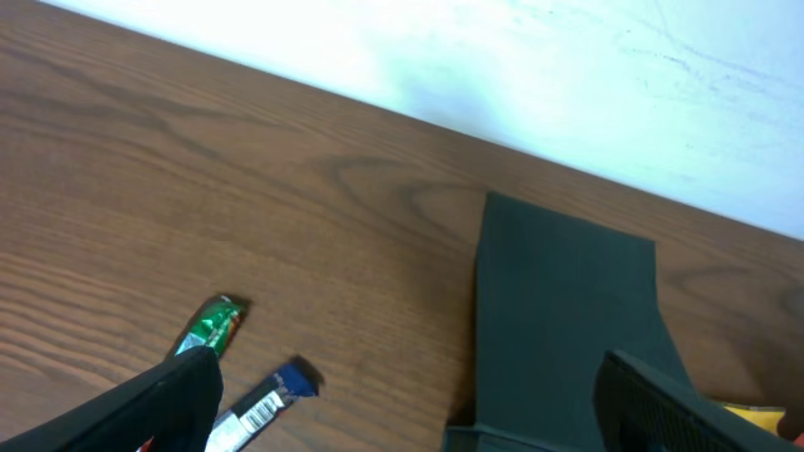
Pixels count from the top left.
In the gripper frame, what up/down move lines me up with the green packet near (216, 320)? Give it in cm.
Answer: down by 13.9
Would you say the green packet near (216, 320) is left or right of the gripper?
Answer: left
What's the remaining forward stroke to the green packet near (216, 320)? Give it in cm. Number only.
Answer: 18.8
